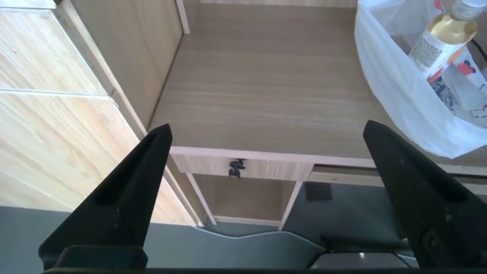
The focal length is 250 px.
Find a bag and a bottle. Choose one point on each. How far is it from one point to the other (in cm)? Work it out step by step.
Bag: at (440, 119), depth ≈ 35.6 cm
Bottle: at (450, 30), depth ≈ 39.3 cm
Gap across the image ≈ 15.0 cm
Depth gap = 39.3 − 35.6 = 3.7 cm
Distance = √(gap across the image² + depth gap²) = √(15.0² + 3.7²) = 15.4 cm
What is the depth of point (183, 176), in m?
0.683
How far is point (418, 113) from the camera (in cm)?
38.0
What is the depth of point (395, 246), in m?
0.986
